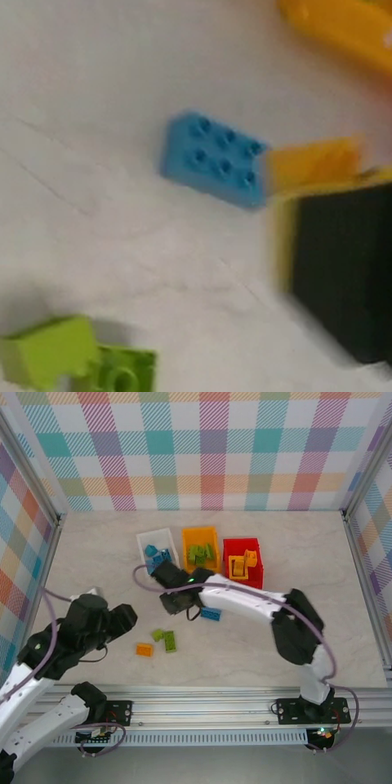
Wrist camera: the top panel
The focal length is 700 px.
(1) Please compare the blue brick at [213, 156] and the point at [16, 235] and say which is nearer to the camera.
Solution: point at [16, 235]
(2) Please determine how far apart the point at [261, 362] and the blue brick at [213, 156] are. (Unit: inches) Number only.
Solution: 4.4
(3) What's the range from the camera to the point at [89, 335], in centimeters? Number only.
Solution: 28.1
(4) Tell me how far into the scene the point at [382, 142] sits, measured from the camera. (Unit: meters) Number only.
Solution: 0.456
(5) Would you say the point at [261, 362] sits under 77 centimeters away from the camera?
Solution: yes
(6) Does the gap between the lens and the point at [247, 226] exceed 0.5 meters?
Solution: no
